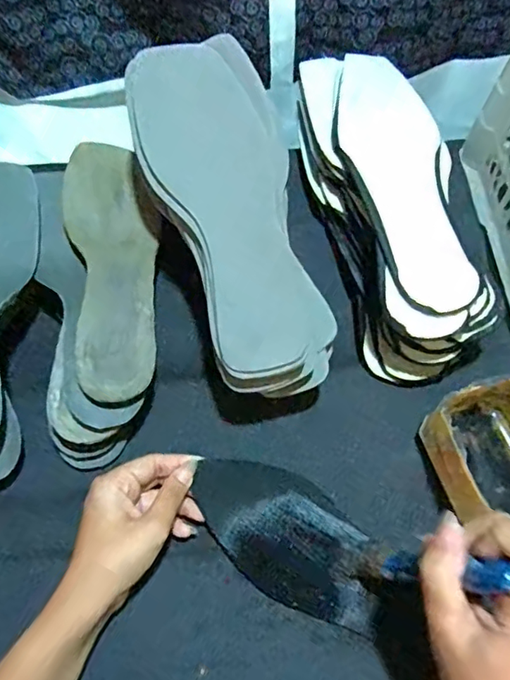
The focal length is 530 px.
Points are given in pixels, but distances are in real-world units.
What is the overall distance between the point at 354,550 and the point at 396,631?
0.180 ft

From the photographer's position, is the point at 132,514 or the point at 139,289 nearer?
the point at 132,514

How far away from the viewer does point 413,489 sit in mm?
387

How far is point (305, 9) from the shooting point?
0.565 meters

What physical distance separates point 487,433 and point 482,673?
0.195 metres

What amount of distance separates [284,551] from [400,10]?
547 mm

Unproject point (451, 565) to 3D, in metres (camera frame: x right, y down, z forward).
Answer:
(0.090, 0.104, 0.242)

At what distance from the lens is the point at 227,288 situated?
375 millimetres

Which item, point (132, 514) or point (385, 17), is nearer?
point (132, 514)

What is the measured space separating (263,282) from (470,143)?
281mm

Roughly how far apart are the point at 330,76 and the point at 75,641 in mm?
490

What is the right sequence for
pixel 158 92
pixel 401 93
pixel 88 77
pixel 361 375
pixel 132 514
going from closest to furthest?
pixel 132 514
pixel 158 92
pixel 361 375
pixel 401 93
pixel 88 77

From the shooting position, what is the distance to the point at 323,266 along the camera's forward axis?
47.6 cm

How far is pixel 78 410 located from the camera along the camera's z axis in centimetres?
36.9

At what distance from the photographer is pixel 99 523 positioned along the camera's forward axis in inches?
13.25

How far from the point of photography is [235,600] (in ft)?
1.184

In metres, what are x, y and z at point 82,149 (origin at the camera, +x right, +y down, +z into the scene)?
(-0.154, -0.170, 0.469)

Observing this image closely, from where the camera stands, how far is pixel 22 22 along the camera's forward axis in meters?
0.560

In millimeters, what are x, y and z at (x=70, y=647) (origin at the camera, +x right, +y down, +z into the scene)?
(-109, 182, 312)

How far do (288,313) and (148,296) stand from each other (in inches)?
4.29

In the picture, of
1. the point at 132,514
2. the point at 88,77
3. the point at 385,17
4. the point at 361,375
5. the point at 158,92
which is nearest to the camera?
the point at 132,514

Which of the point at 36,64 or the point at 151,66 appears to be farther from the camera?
the point at 36,64

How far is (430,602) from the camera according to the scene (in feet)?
0.813
